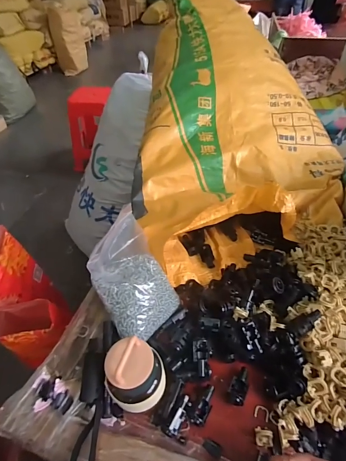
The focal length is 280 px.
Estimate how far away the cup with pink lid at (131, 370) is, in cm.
37.5
